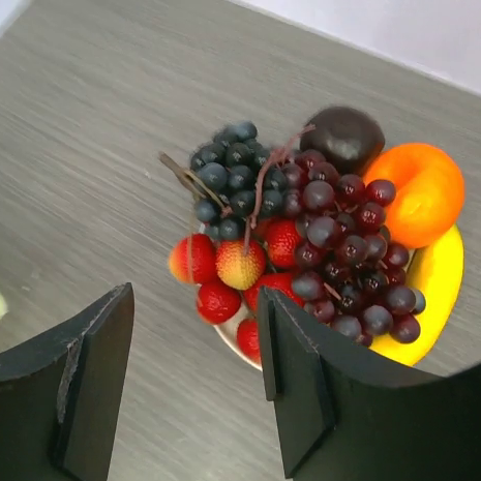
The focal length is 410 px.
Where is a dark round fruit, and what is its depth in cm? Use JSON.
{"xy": [344, 134], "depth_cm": 31.3}
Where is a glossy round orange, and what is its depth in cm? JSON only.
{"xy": [427, 180], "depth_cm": 27.9}
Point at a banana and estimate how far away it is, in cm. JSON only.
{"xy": [434, 273], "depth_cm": 29.9}
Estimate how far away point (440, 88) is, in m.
0.384
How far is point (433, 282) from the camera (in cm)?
29.7
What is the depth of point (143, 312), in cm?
36.4
